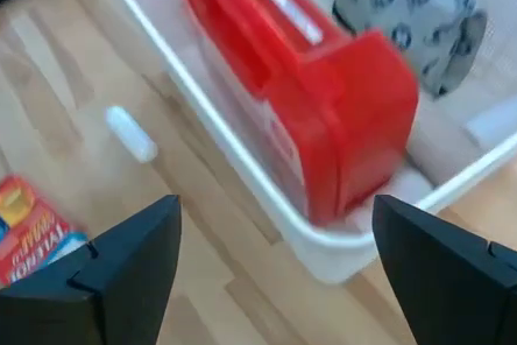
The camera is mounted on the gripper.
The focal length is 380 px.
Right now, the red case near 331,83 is 0.128 m from the gripper tips.
